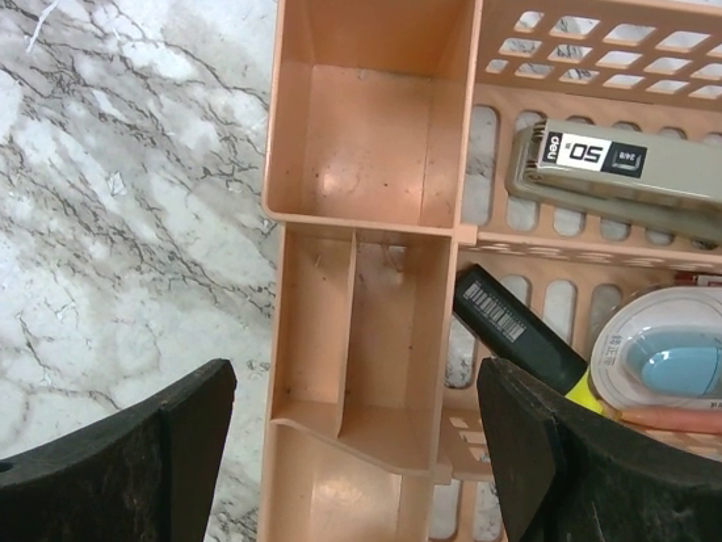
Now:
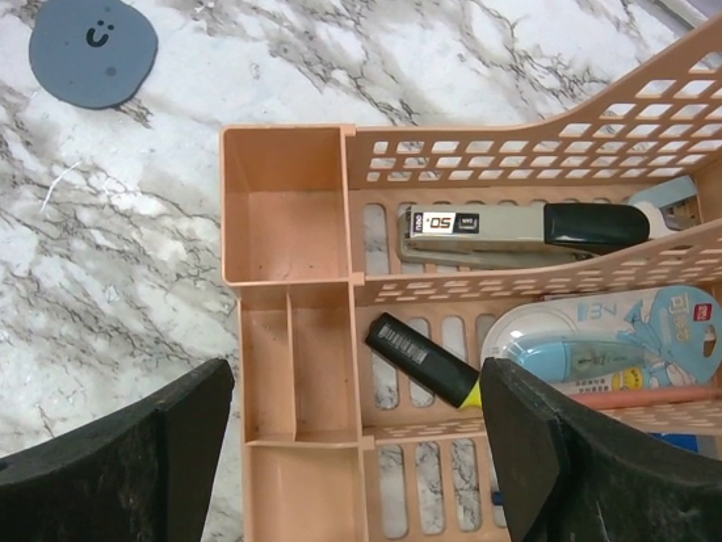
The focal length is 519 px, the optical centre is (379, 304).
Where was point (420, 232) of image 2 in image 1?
[553, 163]
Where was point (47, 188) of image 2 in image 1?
[36, 19]
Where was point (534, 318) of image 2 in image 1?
[682, 306]
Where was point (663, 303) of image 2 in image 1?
out of view
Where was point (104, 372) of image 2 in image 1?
[102, 286]
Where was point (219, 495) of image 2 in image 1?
[234, 458]
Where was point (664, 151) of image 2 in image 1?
out of view
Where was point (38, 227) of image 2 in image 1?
[23, 76]
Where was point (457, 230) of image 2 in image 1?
[608, 168]
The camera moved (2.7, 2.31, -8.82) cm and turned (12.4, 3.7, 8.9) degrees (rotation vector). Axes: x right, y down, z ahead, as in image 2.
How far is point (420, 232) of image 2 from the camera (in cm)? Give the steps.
In image 1: (553, 163)
Lens distortion: small
With the camera's turn undone = (553, 163) rotated by (-12.4, -3.7, -8.9) degrees = (497, 259)
Parallax in x = 497 − 420 = 77 px
Pixels from centre = 497 − 379 = 118 px
Depth = (focal length × move right − pixels from centre × move ahead) ÷ parallax = (519 × 2.7 − 118 × (-8.82)) ÷ 77 = (1401.3 − (-1040.76)) ÷ 77 = 2442.06 ÷ 77 = 31.7 cm
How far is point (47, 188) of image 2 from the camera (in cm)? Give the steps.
In image 1: (36, 19)
Lens distortion: small
With the camera's turn undone = (36, 19) rotated by (-12.4, -3.7, -8.9) degrees = (-15, 197)
Parallax in x = -15 − 47 = -62 px
Pixels from centre = -15 − 379 = -394 px
Depth = (focal length × move right − pixels from centre × move ahead) ÷ parallax = (519 × 2.7 − (-394) × (-8.82)) ÷ (-62) = (1401.3 − 3475.08) ÷ (-62) = -2073.78 ÷ (-62) = 33.4 cm
